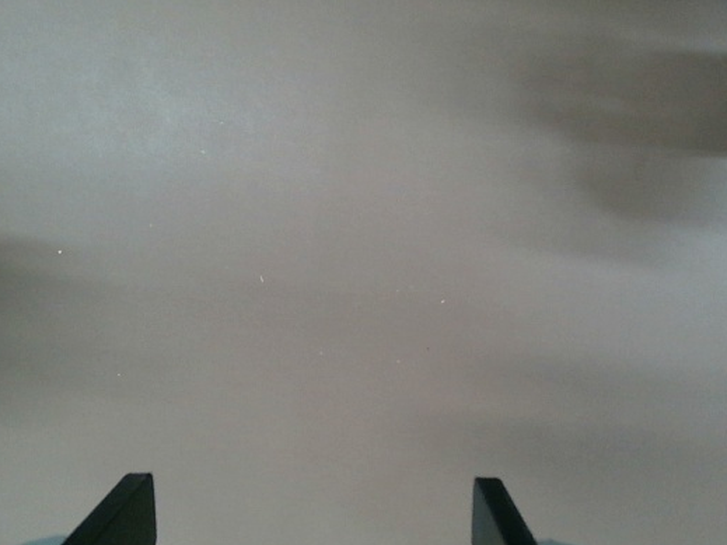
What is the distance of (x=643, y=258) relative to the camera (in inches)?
21.89

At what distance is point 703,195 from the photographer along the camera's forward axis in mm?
547

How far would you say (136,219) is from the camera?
22.47 inches

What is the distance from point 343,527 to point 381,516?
0.149 ft

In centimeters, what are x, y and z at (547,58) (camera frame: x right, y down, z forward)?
(17.9, -20.9, 53.8)

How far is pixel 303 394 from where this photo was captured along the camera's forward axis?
1.921ft

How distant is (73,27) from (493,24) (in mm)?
421

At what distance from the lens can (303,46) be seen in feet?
1.79

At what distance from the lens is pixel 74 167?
0.57 m

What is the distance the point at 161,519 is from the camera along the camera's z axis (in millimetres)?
610

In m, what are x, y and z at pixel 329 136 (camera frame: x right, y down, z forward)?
(-0.034, -0.137, 0.554)

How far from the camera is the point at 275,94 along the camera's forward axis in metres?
0.55

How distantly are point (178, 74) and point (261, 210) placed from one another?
0.16 m

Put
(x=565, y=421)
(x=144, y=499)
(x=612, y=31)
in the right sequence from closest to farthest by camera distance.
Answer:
(x=144, y=499)
(x=612, y=31)
(x=565, y=421)

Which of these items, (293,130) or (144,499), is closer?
(144,499)

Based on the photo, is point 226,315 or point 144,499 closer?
point 144,499

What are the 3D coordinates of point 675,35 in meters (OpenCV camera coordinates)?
(0.301, -0.228, 0.531)

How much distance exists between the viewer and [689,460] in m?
0.58

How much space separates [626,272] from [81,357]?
591 mm

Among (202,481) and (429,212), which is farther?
(202,481)

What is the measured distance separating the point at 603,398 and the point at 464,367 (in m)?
0.15

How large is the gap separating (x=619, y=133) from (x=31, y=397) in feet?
2.27

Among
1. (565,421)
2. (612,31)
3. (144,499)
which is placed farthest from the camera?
(565,421)
